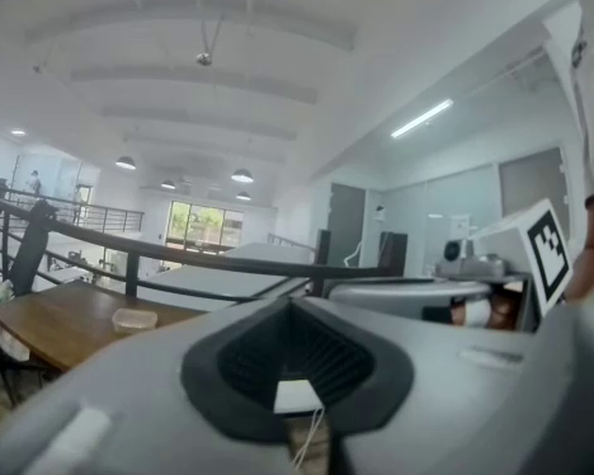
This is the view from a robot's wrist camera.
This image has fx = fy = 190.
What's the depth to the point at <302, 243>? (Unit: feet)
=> about 14.3 ft
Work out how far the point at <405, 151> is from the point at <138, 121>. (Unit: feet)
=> about 23.7 ft
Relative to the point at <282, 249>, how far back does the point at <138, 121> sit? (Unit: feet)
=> about 3.4 ft
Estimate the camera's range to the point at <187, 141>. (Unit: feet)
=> about 17.0 ft
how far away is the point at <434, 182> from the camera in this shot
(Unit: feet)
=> about 10.1 ft
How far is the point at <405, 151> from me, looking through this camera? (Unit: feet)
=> about 12.1 ft
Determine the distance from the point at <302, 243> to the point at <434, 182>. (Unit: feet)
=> about 9.7 ft
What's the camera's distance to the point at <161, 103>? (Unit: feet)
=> about 11.2 ft
